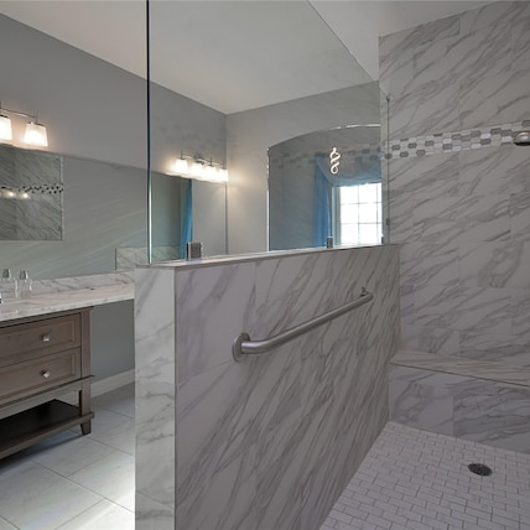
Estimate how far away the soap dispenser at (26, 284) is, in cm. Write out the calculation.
Edges: (24, 269), (25, 296)
Physical size ≈ 17.0 cm
Size in pixels = sqrt((25 - 24)^2 + (296 - 269)^2) = 27 px
Focal length ≈ 380 px
Depth = focal length * physical size / size in pixels = 380 * 17.0 / 27 = 239.3 cm
